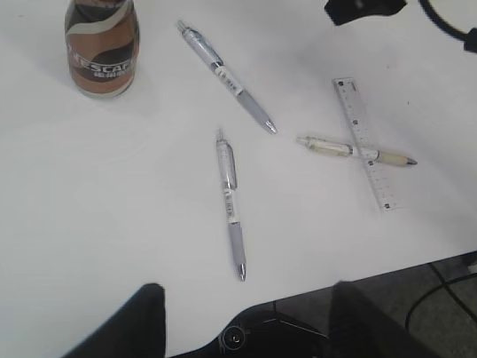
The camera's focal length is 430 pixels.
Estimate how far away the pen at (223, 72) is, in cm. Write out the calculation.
Real size ≈ 15.0 cm
Edges: (178, 21), (276, 132)
Size in the image = √((276 - 178)² + (132 - 21)²) = 148 px
Distance from the camera = focal length × real size / size in the image = 430 × 15.0 / 148 = 43.6 cm
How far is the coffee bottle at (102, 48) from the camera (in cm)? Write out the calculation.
Real size ≈ 5.4 cm
Edges: (67, 48), (138, 48)
Size in the image = 138 - 67 = 71 px
Distance from the camera = focal length × real size / size in the image = 430 × 5.4 / 71 = 32.7 cm
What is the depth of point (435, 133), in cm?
52.8
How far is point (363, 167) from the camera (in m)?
0.483
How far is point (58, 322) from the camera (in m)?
0.357
